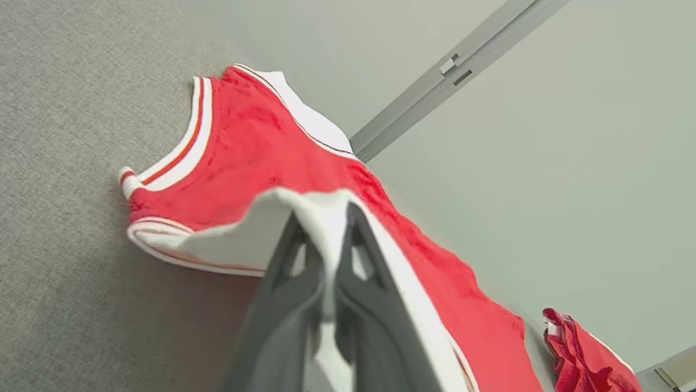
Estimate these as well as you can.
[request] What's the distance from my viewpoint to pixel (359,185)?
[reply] 44.1 cm
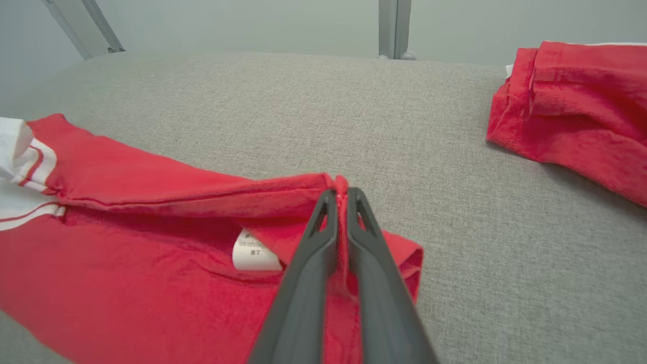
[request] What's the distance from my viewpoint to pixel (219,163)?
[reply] 23.9 cm
